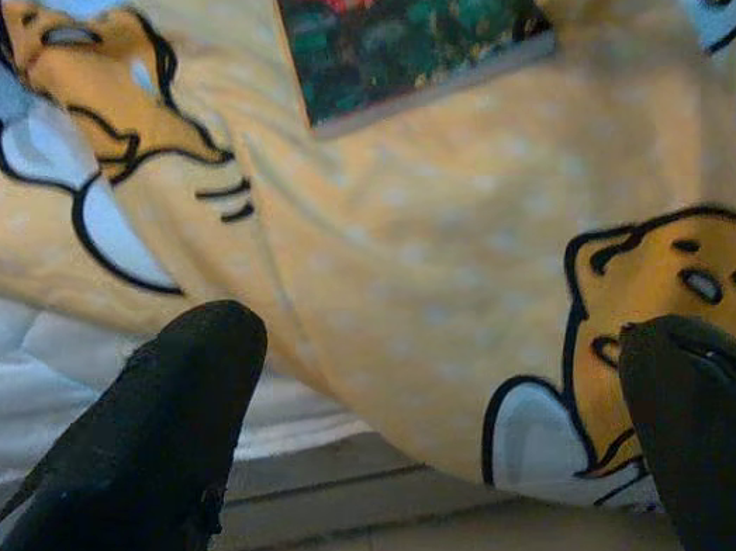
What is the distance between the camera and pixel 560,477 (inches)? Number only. 12.9
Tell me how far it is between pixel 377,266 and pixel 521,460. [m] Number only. 0.142
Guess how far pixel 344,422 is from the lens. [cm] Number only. 35.7
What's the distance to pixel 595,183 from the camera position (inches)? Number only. 11.0
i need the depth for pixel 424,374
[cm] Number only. 28.6
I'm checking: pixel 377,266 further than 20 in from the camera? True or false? false
